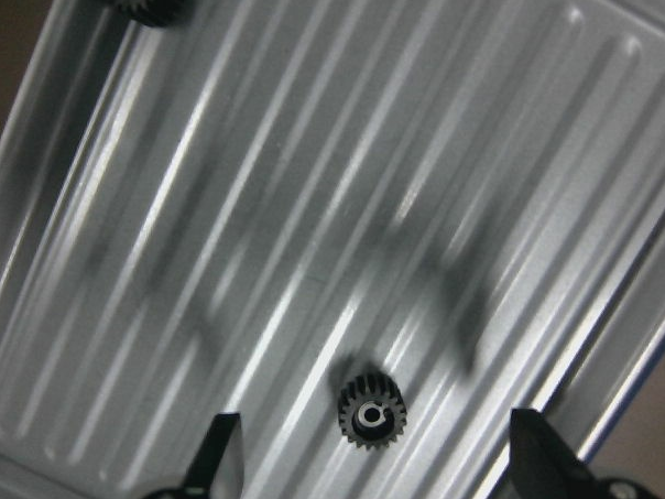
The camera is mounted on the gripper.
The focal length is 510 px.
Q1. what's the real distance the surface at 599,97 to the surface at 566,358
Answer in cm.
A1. Best guess: 8 centimetres.

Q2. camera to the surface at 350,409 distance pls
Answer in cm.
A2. 16 centimetres.

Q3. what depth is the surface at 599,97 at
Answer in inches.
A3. The surface at 599,97 sits about 6 inches away.

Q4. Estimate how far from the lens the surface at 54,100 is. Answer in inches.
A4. Close to 6 inches.

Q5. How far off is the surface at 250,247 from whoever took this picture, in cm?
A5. I'd say 16 centimetres.

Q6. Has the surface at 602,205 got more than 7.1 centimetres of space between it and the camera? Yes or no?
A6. Yes.

